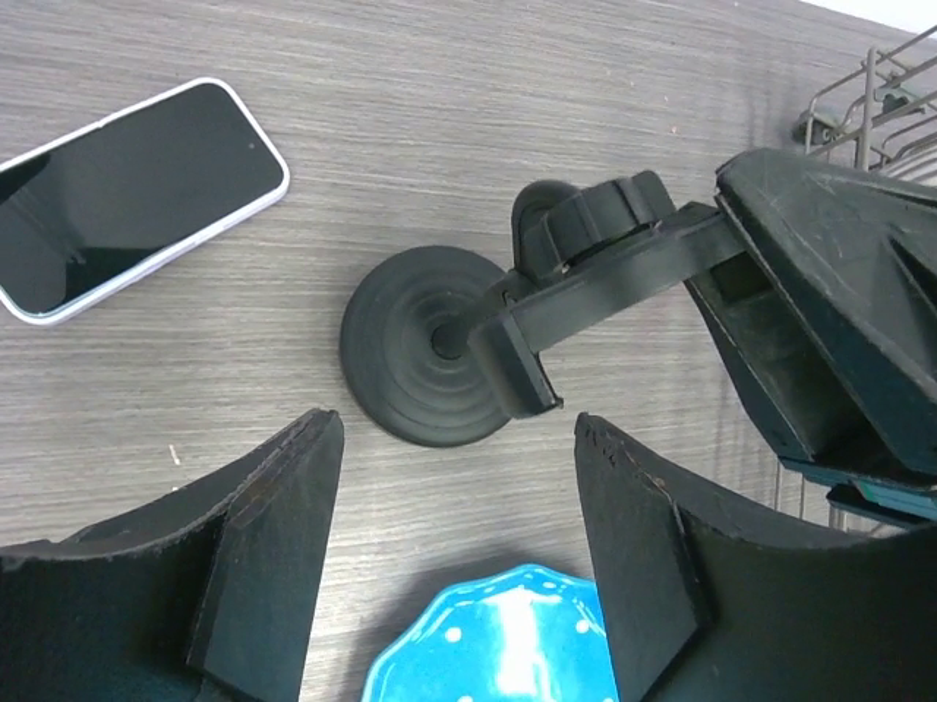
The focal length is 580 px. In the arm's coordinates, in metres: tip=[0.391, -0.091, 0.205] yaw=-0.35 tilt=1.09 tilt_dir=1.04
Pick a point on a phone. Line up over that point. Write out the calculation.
Phone: pixel (106, 204)
Going straight down, the gripper lands at: (457, 424)
Error right in the picture ≈ -0.127 m
Error up in the picture ≈ 0.117 m
Picture right, in the arm's axes = (cos(yaw), sin(yaw)) = (cos(-0.35), sin(-0.35)) = (0.939, -0.343)
Picture up, in the arm's axes = (-sin(yaw), cos(yaw)) = (0.343, 0.939)
Move = error right × picture right + error up × picture up = -0.127 × (0.939, -0.343) + 0.117 × (0.343, 0.939) = (-0.079, 0.153) m
New position = tip + move = (0.391, -0.091) + (-0.079, 0.153) = (0.312, 0.062) m
Distance to move = √((-0.079)² + 0.153²) = 0.172 m
Lined up before the move (within 0.02 m)? 0.172 ≥ 0.02, so no
